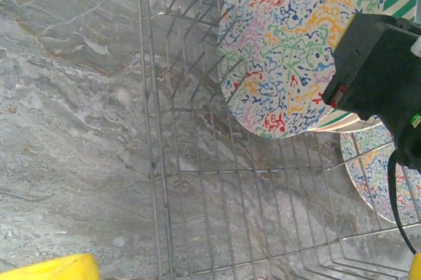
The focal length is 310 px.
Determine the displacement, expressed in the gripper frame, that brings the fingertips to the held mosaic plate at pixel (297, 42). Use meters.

right: 0.047; up: 0.036; forward: 0.281

